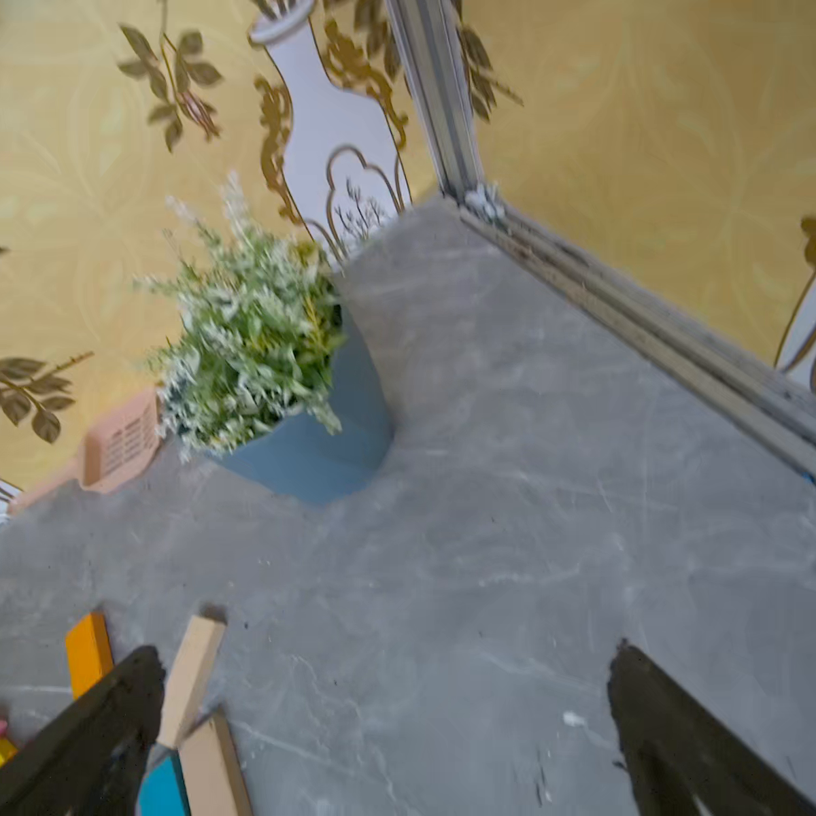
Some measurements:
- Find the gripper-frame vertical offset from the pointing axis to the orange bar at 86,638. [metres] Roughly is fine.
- Down 0.24 m
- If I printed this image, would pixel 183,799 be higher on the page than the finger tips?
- No
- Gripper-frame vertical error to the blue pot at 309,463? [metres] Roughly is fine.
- Down 0.07 m
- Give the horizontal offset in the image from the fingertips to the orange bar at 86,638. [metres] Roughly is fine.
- Left 0.24 m
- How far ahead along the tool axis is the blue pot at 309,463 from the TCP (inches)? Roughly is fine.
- 7 in
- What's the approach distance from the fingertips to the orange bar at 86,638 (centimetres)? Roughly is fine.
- 20 cm
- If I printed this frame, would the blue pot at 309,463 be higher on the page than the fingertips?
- Yes
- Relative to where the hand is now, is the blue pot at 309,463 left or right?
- Left
